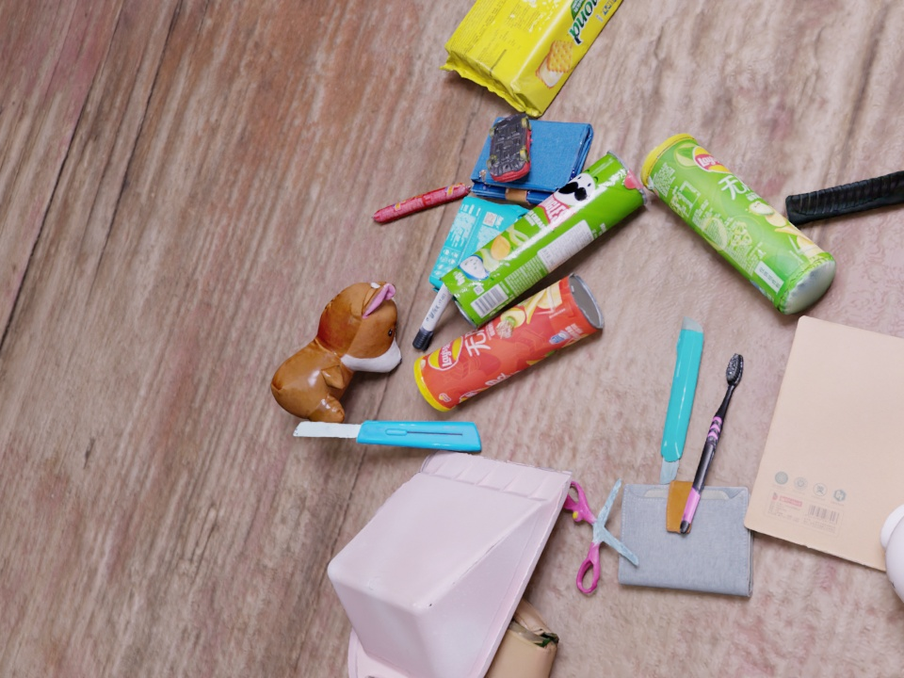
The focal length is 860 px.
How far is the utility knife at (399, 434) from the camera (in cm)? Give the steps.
Edges: (296, 427), (480, 439)
Actual span across the view: about 21.4 cm
Span in pixels = sqrt((480 - 296)^2 + (439 - 427)^2) = 184 px
Depth = focal length * actual span / span in pixels = 860 * 21.4 / 184 = 100.0 cm
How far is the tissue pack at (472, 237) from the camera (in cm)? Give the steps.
Edges: (434, 290), (526, 209)
Actual span across the view: about 14.5 cm
Span in pixels = sqrt((526 - 434)^2 + (290 - 209)^2) = 123 px
Depth = focal length * actual span / span in pixels = 860 * 14.5 / 123 = 101.4 cm
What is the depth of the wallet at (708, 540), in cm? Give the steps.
Edges: (620, 536), (751, 536)
Actual span across the view: about 12.9 cm
Span in pixels = 751 - 620 = 131 px
Depth = focal length * actual span / span in pixels = 860 * 12.9 / 131 = 84.7 cm
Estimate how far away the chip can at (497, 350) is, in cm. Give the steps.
Edges: (419, 391), (594, 298)
Actual span across the view: about 22.4 cm
Span in pixels = sqrt((594 - 419)^2 + (391 - 298)^2) = 198 px
Depth = focal length * actual span / span in pixels = 860 * 22.4 / 198 = 97.3 cm
